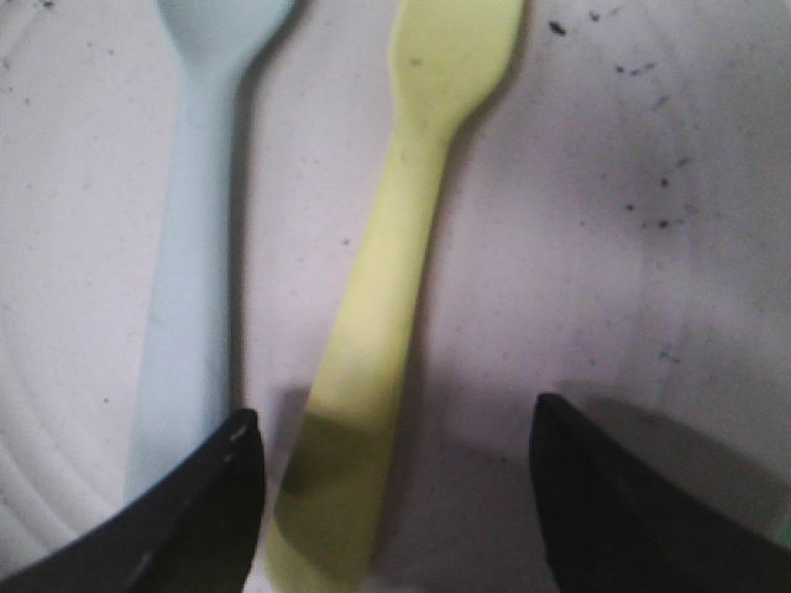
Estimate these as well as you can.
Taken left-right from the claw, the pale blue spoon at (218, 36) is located 39 millimetres left.
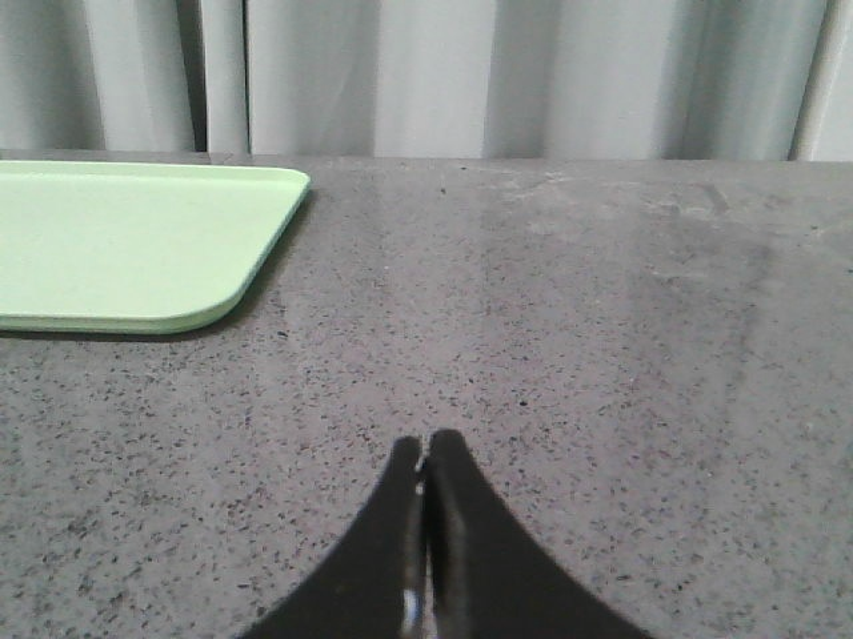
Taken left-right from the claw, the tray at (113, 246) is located 196 millimetres left.
